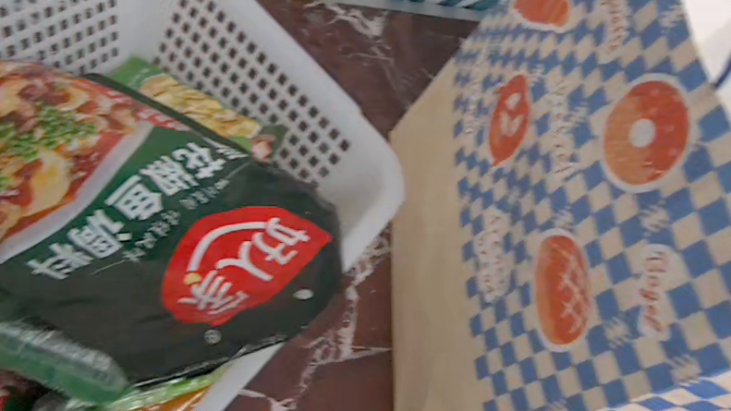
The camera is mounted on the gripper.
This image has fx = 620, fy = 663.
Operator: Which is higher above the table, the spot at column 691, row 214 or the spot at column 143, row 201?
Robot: The spot at column 691, row 214 is higher.
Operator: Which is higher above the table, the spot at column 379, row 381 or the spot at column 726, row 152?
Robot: It's the spot at column 726, row 152.
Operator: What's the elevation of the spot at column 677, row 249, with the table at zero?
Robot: It's 24.1 centimetres up.
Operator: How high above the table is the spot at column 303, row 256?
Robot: It's 12.3 centimetres up.
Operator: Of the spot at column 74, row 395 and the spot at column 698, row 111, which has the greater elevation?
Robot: It's the spot at column 698, row 111.
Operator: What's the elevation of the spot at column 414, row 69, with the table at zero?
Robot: It's 0.0 centimetres up.
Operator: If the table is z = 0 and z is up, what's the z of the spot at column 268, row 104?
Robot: Its height is 6.9 centimetres.
